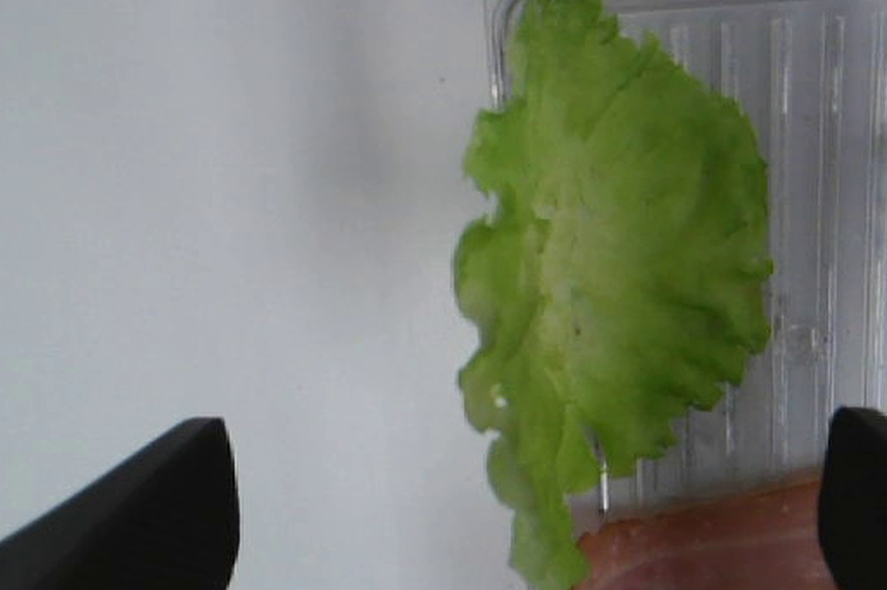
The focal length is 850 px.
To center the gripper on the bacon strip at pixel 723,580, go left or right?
It's right for the bacon strip at pixel 723,580.
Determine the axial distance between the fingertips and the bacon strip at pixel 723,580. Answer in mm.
Approximately 69 mm.
